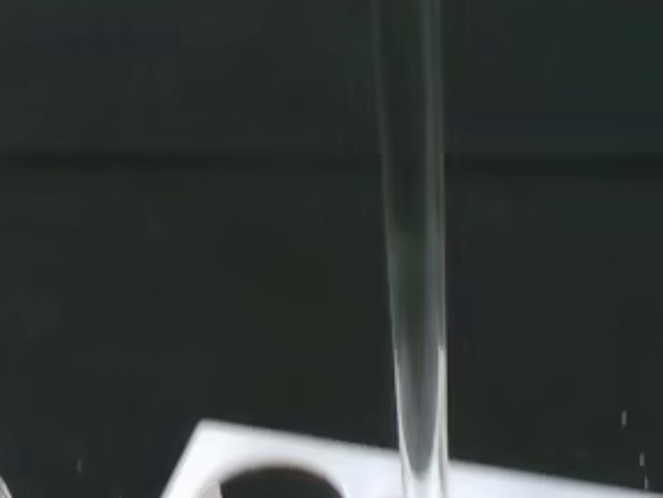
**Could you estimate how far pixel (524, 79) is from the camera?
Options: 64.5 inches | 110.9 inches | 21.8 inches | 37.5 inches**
21.8 inches

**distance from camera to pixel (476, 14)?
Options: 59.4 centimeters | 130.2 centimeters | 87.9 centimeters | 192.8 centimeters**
59.4 centimeters

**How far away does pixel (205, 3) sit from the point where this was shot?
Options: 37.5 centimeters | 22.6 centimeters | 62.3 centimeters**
62.3 centimeters

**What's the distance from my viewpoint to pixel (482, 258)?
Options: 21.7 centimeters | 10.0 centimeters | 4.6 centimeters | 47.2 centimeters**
47.2 centimeters

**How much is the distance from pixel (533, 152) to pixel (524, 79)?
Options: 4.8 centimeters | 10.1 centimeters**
4.8 centimeters

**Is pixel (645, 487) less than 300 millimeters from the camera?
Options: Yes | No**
No

